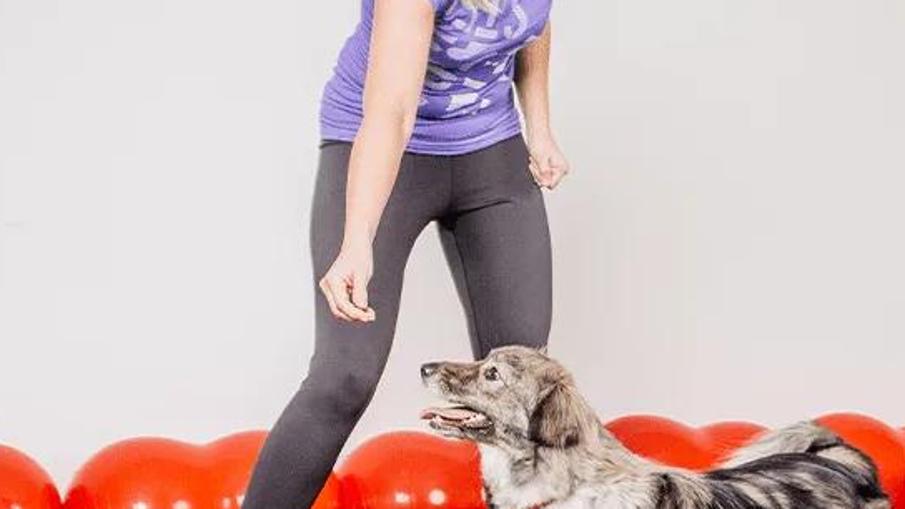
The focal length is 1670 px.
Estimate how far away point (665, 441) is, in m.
4.809
